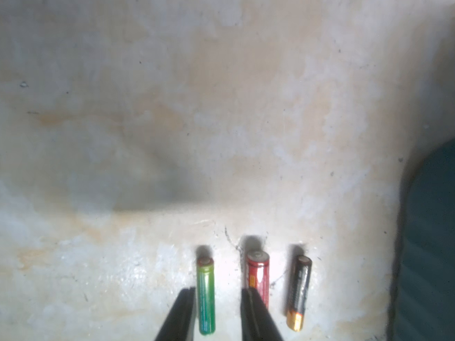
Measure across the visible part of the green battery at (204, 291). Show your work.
Physical span ~ 4.4 cm
Edges: (204, 257), (206, 334)
Apparent span = sqrt((206 - 204)**2 + (334 - 257)**2) = 77 px
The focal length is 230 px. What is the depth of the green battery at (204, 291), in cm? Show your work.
Depth = focal length * physical span / apparent span = 230 * 4.4 / 77 = 13.1 cm
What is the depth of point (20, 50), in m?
0.11
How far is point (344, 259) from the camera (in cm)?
14.9
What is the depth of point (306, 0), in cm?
12.1
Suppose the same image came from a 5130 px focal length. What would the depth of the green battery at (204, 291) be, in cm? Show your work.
Depth = focal length * physical span / apparent span = 5130 * 4.4 / 77 = 293.1 cm
